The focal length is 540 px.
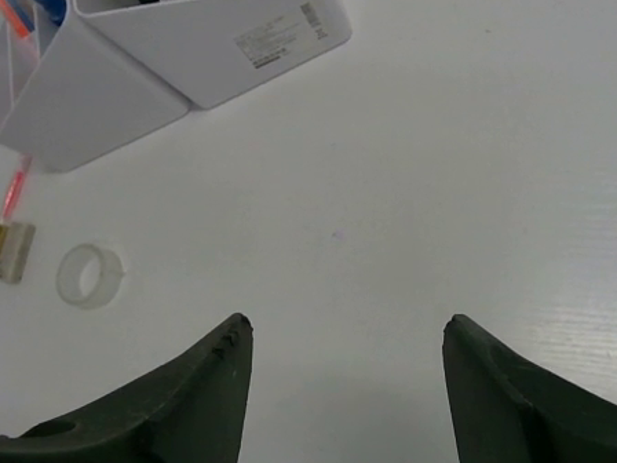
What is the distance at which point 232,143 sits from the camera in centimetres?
44.5

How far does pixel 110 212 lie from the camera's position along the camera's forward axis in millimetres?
476

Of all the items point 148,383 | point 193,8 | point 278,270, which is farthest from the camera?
point 278,270

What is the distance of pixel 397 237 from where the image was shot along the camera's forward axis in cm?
36.8

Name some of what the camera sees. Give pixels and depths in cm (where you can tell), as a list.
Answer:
- pale lilac-white plastic desk organiser (182,46): 38.9 cm
- small dark-printed label (267,36): 40.2 cm
- blue-capped bottle (44,2): 38.3 cm
- thin pink pen (14,188): 52.6 cm
- clear tape ring (91,276)
- plain white tabletop (526,115): 35.5 cm

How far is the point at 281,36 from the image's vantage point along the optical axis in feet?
1.330

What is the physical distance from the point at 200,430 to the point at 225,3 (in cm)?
32.6

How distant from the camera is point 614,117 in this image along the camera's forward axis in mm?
331

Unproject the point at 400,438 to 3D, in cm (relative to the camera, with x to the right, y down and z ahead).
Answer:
(5.7, 13.0, 33.2)

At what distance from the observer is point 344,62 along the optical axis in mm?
423

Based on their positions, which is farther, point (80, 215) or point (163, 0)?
point (80, 215)

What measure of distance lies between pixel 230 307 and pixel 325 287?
0.076 m

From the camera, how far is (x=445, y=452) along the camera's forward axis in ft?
1.047

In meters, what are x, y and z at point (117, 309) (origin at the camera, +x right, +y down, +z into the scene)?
(-0.152, 0.063, 0.445)

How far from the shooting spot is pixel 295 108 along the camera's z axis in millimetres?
430

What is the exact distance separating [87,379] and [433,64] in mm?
360

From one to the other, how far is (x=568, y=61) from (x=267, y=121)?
0.738 ft

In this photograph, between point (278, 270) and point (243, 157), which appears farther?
point (243, 157)
